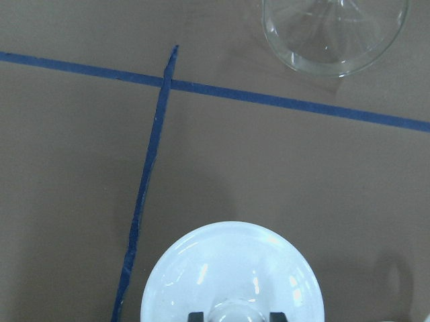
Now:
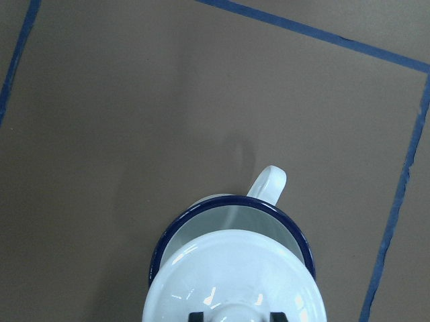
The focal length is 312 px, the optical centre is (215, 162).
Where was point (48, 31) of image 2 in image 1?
[173, 164]
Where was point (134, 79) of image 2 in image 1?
[266, 203]
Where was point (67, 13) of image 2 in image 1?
[190, 143]
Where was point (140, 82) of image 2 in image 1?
[272, 205]
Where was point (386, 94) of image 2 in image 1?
out of view
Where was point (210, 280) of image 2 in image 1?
out of view
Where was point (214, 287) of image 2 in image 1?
out of view
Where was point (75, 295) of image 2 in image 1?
out of view
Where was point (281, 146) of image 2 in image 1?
out of view
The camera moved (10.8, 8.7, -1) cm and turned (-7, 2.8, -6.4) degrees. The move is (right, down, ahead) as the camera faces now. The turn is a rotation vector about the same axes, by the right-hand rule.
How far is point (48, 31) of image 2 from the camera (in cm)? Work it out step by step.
In image 1: (173, 164)
Lens distortion: small
With the camera's turn undone = (173, 164) rotated by (7, -2.8, 6.4) degrees = (159, 120)
Shift in x = 159 − 48 = 111 px
Pixels from centre = 159 − 215 = -56 px
Depth = (focal length × move right − pixels from centre × move ahead) / shift = (312 × 10.8 − (-56) × (-1)) / 111 = (3369.6 − 56) / 111 = 3313.6 / 111 = 29.9 cm
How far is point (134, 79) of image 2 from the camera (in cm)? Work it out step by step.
In image 1: (266, 203)
Lens distortion: small
With the camera's turn undone = (266, 203) rotated by (7, -2.8, 6.4) degrees = (247, 169)
Shift in x = 247 − 134 = 113 px
Pixels from centre = 247 − 215 = 32 px
Depth = (focal length × move right − pixels from centre × move ahead) / shift = (312 × 10.8 − 32 × (-1)) / 113 = (3369.6 − (-32)) / 113 = 3401.6 / 113 = 30.1 cm
